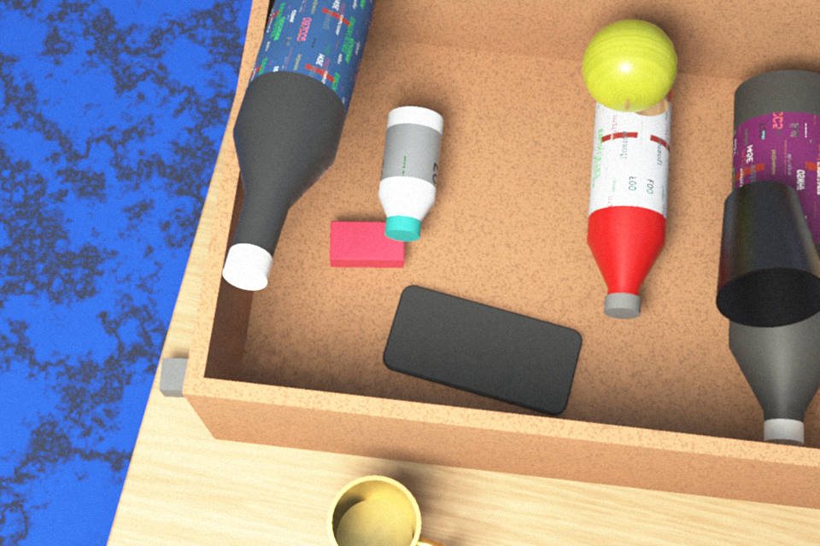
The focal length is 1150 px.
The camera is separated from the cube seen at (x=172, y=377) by 93.9 centimeters.
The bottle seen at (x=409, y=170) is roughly 4.7 centimeters across.
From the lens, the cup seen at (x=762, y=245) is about 84.9 centimeters away.
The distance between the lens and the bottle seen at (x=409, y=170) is 96.0 centimeters.
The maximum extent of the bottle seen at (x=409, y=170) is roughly 11.4 centimeters.
